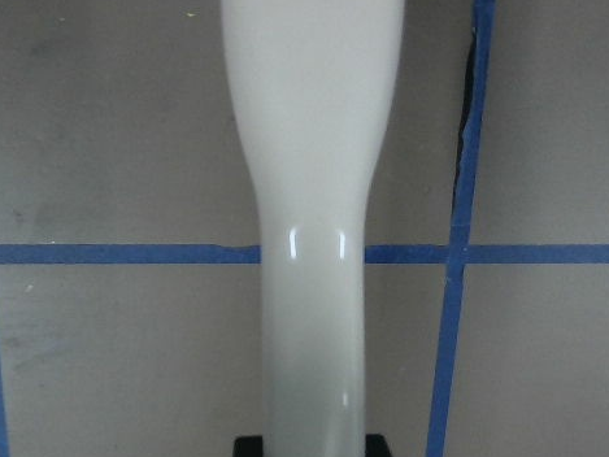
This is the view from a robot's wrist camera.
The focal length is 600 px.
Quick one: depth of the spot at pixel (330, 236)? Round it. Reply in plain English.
The estimated depth of the spot at pixel (330, 236) from the camera is 13 cm.
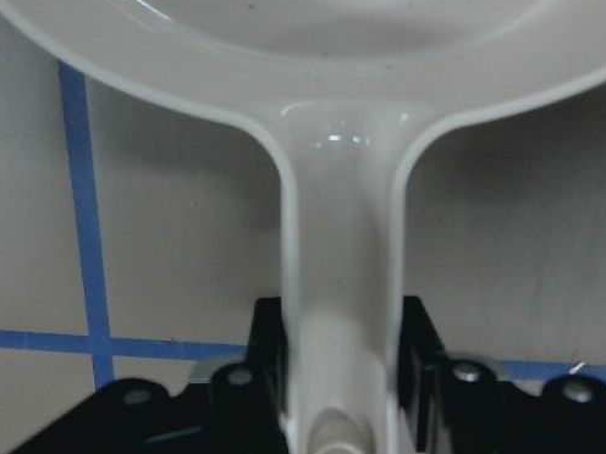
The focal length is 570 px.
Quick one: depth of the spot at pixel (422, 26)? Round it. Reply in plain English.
The estimated depth of the spot at pixel (422, 26) from the camera is 19 cm.
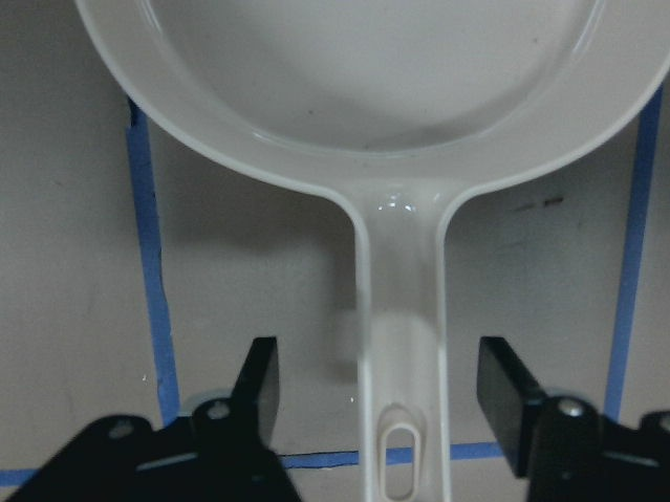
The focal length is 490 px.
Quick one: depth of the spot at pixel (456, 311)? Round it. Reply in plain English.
The estimated depth of the spot at pixel (456, 311) from the camera is 25 cm.
